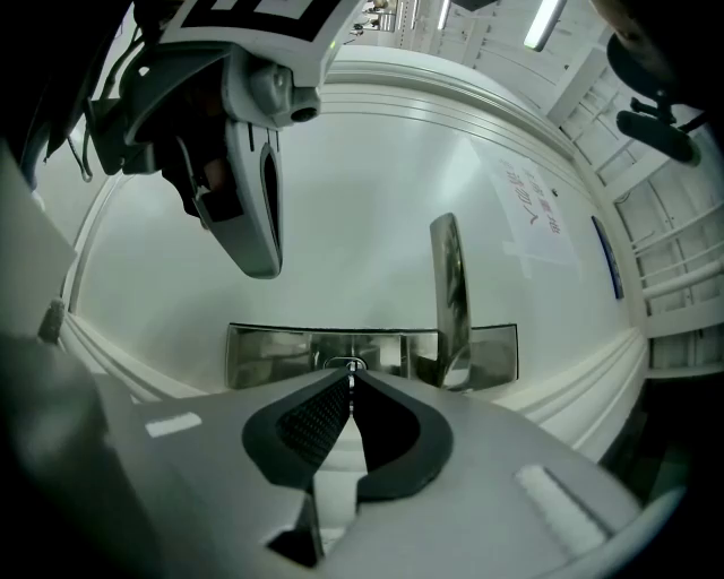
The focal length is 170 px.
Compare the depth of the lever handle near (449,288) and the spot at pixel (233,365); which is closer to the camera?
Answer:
lever handle near (449,288)
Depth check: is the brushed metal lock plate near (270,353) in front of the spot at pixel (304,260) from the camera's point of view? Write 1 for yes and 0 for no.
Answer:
1
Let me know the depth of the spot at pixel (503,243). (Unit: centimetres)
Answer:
20.0
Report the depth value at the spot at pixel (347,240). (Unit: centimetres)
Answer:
19.1
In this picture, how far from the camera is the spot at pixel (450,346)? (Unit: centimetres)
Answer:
10.2
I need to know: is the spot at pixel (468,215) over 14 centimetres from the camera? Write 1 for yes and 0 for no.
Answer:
1
